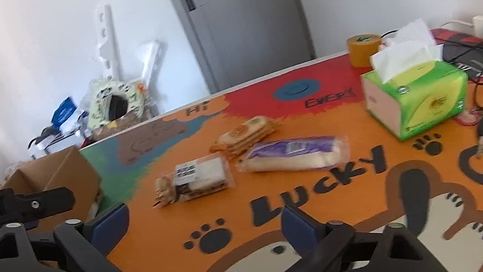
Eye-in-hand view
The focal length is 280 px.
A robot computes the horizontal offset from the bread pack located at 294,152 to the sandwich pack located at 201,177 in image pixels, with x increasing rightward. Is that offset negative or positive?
negative

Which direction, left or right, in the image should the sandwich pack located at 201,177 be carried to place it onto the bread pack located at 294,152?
right

